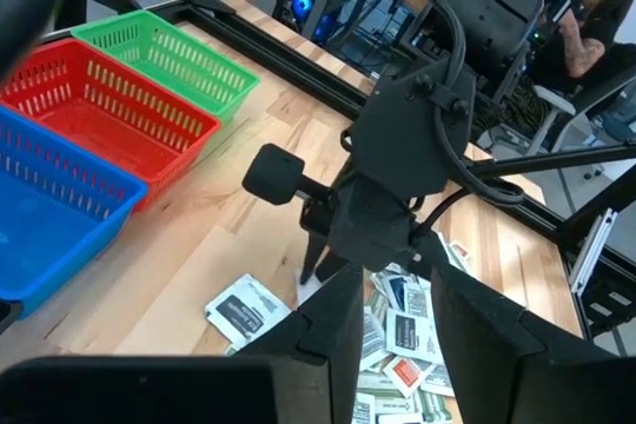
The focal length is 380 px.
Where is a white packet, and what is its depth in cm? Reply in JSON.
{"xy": [246, 310], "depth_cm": 31.7}
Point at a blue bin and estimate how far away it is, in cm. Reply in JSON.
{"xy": [63, 198], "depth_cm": 29.7}
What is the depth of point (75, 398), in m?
0.036
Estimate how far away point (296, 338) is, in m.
0.063
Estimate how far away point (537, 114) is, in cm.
217.6
